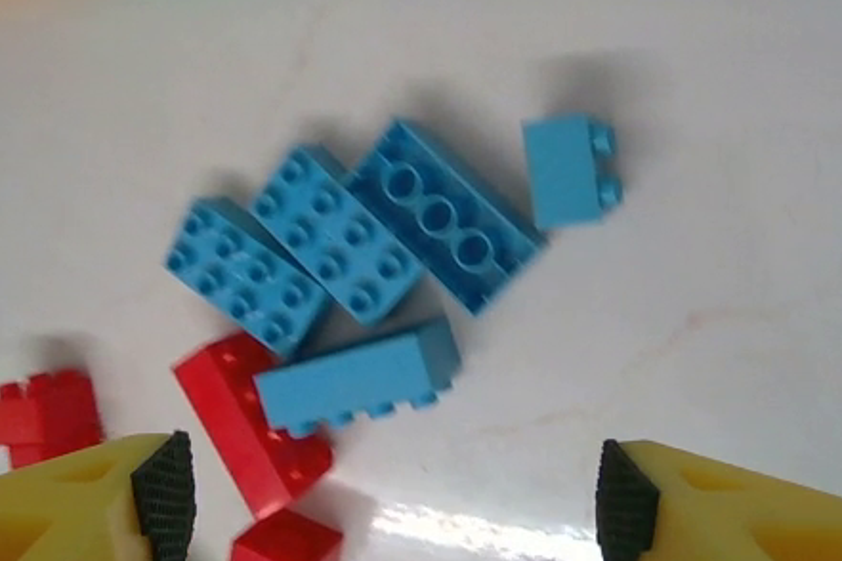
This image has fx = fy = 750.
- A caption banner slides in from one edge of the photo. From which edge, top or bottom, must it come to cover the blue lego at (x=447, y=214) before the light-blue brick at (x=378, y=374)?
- Top.
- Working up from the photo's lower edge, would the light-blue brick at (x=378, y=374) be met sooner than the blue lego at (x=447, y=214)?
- Yes.
